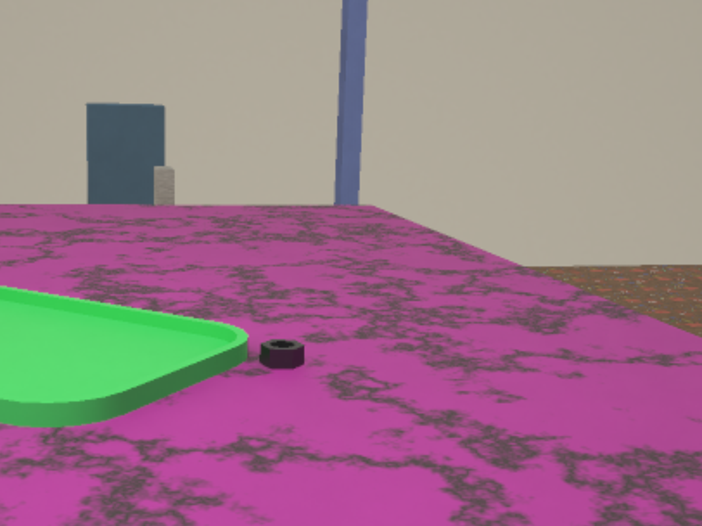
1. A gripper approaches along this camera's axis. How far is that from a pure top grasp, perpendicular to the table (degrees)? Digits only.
80
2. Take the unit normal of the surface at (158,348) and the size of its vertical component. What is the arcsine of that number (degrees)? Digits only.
90
